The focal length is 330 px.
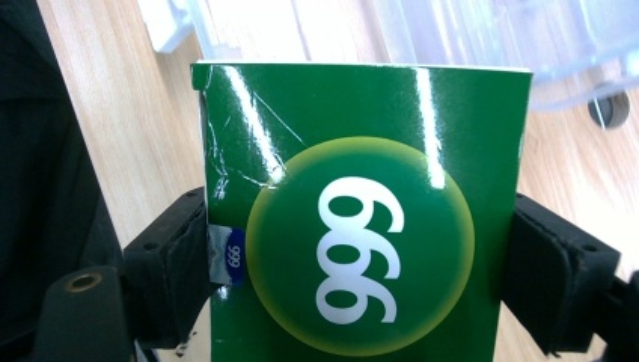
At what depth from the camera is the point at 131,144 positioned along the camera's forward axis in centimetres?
29.1

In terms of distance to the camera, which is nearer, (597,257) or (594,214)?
(597,257)

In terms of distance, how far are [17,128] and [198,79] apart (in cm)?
33.6

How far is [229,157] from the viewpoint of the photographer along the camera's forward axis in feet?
0.256

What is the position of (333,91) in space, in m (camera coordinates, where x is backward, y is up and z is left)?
(-0.074, 0.020, -0.003)

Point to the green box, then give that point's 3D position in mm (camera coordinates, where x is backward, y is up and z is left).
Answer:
[354,219], at (-78, -9, -9)

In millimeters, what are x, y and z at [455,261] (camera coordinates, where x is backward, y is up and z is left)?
(-80, -20, -33)

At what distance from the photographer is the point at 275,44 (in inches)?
12.12

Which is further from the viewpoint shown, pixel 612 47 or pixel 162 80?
pixel 612 47

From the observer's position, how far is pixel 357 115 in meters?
0.075

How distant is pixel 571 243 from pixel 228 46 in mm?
306

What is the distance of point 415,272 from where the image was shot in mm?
80

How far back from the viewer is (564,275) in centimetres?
6.4

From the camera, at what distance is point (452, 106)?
0.074 meters

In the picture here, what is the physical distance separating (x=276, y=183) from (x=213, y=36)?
27.4cm

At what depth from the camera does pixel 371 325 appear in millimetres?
83

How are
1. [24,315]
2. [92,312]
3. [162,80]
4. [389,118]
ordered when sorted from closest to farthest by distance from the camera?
[92,312] → [389,118] → [162,80] → [24,315]

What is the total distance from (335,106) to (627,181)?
0.431 metres
